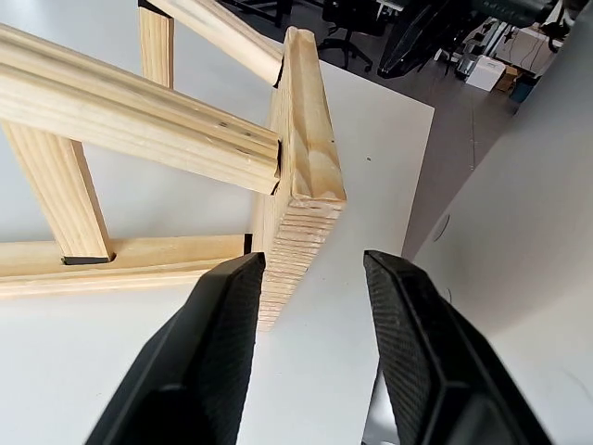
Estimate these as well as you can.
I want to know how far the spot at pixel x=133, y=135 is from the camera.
10.3cm

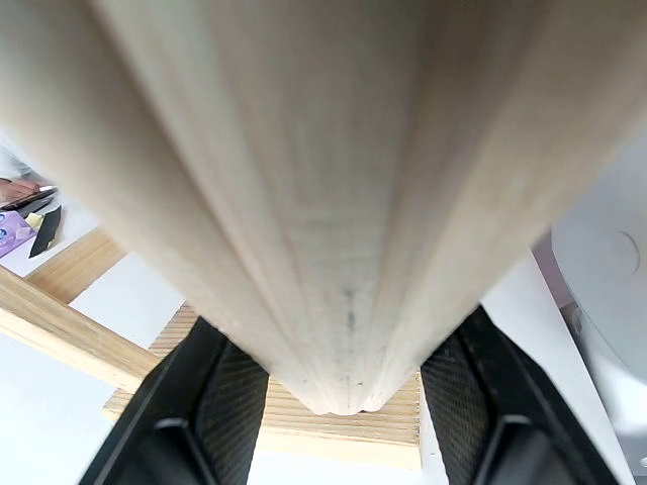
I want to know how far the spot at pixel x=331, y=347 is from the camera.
6.5cm

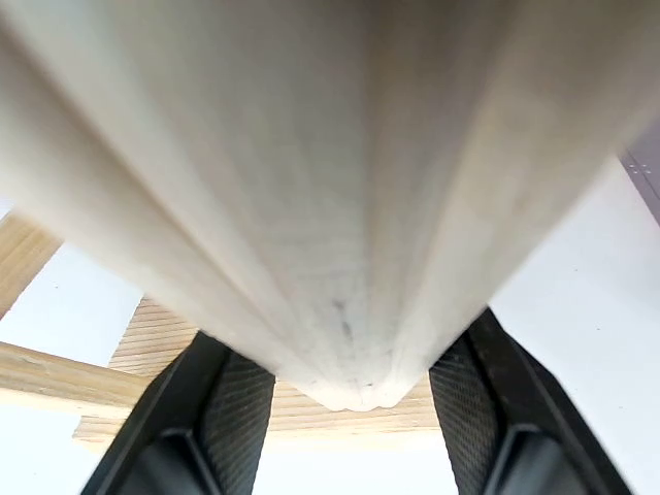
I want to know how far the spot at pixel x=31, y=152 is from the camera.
4.8cm

